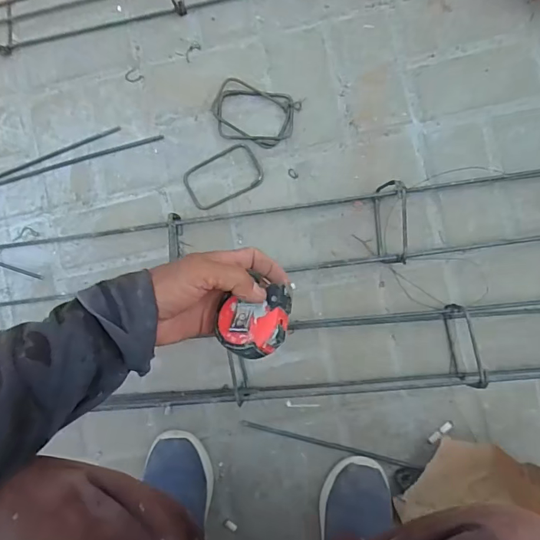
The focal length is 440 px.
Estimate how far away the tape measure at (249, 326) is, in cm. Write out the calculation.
Endpoints: (216, 321), (289, 321)
Physical size ≈ 6.9 cm
Size in the image = 289 - 216 = 73 px
Depth = focal length · physical size / size in the image = 440 · 6.9 / 73 = 41.6 cm
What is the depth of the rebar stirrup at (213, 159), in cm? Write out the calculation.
Endpoints: (188, 193), (257, 159)
Physical size ≈ 13.0 cm
Size in the image = √((257 - 188)² + (193 - 159)²) = 77 px
Depth = focal length · physical size / size in the image = 440 · 13.0 / 77 = 74.3 cm
